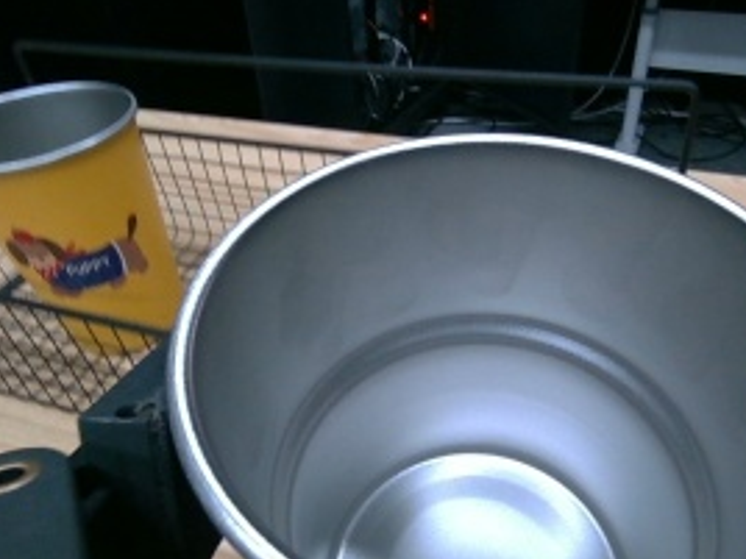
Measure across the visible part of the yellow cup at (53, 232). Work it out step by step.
Actual size ≈ 10.9 cm
Edges: (17, 89), (74, 310)
Apparent size = √((74 − 17)² + (310 − 89)²) = 228 px
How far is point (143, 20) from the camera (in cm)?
126.5
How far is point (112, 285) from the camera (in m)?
0.280
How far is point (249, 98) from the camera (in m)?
1.539
